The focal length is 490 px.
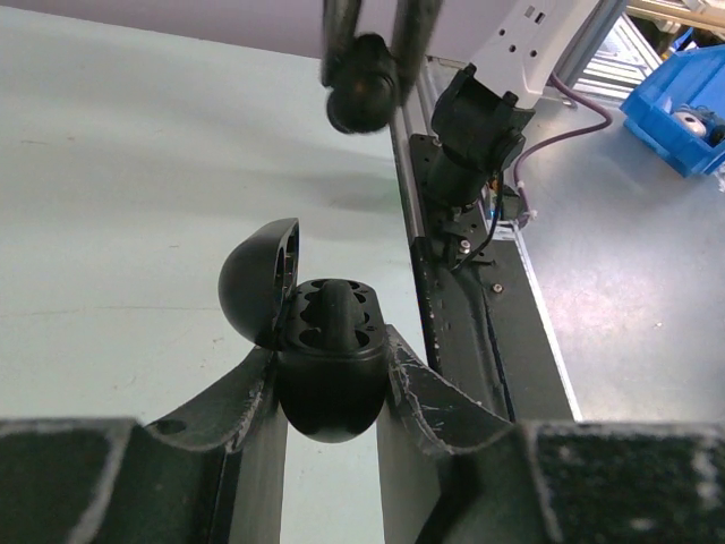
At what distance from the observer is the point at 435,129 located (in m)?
0.490

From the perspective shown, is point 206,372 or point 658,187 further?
point 658,187

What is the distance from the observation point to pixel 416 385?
90 millimetres

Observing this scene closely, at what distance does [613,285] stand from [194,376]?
0.450 m

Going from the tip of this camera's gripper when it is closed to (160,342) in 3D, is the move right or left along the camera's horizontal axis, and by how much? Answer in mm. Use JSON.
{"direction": "left", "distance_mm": 155}

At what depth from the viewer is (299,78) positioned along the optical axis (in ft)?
2.128

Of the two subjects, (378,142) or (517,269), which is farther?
(378,142)

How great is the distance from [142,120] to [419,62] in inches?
20.00

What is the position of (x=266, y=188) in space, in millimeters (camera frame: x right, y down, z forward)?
(-102, -88, 515)

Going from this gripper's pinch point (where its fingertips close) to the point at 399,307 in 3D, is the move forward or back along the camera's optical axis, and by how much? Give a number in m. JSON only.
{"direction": "forward", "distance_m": 0.315}

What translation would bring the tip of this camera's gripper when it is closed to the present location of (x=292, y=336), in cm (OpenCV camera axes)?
(-0.7, -0.6, -4.6)

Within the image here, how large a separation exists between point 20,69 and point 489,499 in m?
0.684

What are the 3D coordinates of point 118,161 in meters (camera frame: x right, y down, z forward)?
(-0.251, -0.113, 0.488)

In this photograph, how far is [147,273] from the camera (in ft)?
1.377

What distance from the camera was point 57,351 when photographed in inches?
14.19

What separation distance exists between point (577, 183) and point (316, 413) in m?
0.656

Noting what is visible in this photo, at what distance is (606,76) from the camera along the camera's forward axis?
2.812ft

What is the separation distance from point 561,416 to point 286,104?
465mm

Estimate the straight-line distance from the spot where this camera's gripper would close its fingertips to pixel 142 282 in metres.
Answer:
0.321

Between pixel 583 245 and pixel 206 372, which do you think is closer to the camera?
pixel 206 372

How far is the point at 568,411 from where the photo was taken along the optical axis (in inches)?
17.07

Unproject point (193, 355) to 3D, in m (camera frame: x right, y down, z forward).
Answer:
(-0.137, 0.067, 0.386)

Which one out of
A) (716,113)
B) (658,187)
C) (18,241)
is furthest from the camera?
(716,113)

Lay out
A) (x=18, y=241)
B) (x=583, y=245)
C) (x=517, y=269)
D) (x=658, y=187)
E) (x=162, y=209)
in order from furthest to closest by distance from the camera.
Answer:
1. (x=658, y=187)
2. (x=583, y=245)
3. (x=517, y=269)
4. (x=162, y=209)
5. (x=18, y=241)

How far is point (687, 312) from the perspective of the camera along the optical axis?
553mm

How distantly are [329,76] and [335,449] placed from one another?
0.302ft

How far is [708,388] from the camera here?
0.493 m
